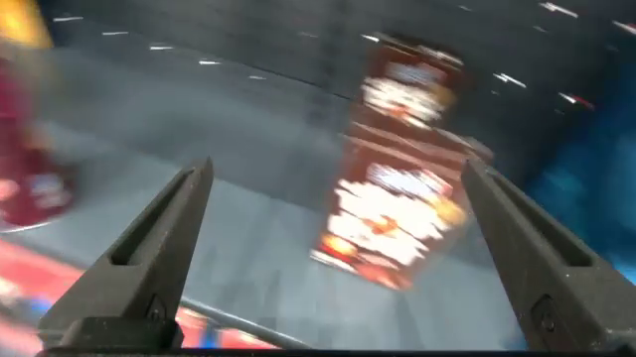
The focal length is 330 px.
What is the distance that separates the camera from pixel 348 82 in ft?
1.446

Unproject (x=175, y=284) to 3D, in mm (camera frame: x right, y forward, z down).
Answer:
(-38, 88, 29)

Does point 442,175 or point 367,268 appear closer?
point 442,175

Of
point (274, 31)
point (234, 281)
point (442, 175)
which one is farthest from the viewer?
point (274, 31)

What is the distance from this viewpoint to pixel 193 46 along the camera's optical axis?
459mm

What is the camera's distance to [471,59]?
0.376 m

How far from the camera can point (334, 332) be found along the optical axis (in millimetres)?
277

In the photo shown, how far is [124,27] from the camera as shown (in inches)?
18.10

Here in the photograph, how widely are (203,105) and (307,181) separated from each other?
0.599ft

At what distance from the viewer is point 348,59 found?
41.4 centimetres

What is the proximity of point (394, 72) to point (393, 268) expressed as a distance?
0.721ft

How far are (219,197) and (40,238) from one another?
156mm

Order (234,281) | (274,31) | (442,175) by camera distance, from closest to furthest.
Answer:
(442,175), (234,281), (274,31)

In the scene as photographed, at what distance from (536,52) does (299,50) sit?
0.271m

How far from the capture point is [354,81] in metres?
0.437

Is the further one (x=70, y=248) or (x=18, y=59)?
(x=18, y=59)

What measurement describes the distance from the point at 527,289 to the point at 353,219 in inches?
7.14

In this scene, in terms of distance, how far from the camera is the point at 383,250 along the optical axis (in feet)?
0.907

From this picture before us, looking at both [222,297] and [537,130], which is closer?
[222,297]

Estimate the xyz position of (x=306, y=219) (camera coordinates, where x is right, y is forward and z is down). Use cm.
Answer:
(-1.1, 35.4, 4.5)

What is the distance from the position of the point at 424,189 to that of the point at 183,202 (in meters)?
0.169

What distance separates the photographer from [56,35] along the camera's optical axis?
1.536 feet

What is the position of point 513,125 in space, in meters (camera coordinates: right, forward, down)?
(0.258, 0.423, -0.069)
